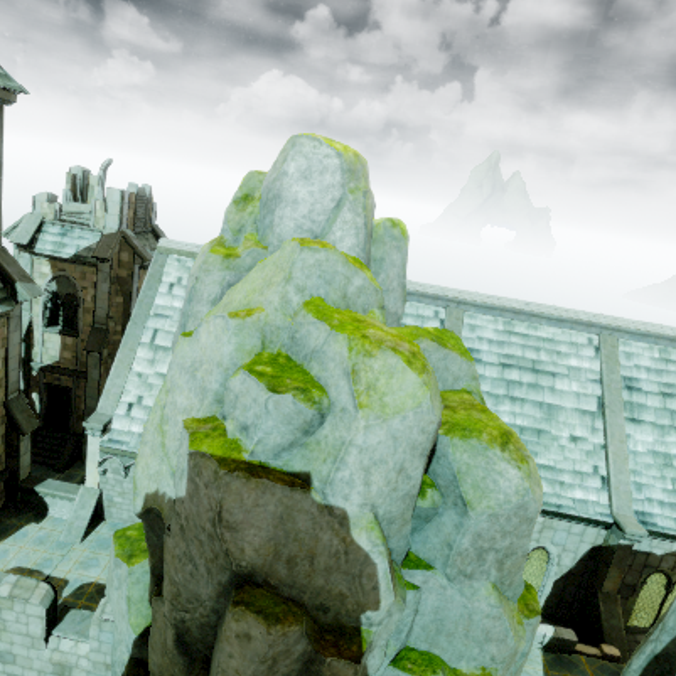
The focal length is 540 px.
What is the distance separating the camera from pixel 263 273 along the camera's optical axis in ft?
31.8

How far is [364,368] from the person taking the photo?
786cm

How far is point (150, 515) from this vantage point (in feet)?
32.3

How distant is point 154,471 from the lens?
9863mm

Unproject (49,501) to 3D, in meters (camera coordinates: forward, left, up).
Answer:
(18.39, 10.33, -5.84)

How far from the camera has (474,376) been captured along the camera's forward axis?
10867 mm

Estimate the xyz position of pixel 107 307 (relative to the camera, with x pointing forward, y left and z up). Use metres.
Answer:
(26.55, 11.83, 1.54)

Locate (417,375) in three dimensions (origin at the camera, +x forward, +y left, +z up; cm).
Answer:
(787, -110, -54)

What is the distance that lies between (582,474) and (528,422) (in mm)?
2433

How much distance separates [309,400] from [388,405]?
1128mm

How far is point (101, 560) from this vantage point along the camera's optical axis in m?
16.8

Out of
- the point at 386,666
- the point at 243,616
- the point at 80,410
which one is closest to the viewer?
the point at 243,616

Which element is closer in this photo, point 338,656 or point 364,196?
point 338,656

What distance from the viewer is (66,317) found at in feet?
105

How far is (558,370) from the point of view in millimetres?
21275

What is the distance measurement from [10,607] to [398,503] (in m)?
10.2

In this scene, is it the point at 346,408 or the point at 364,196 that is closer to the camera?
the point at 346,408

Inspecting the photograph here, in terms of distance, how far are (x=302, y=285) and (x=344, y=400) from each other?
2330 millimetres

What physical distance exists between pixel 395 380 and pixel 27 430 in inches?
605

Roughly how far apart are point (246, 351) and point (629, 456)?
16796 mm

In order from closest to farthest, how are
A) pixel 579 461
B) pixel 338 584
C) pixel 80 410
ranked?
pixel 338 584 → pixel 579 461 → pixel 80 410

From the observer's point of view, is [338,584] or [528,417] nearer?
[338,584]

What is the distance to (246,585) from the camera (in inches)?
300
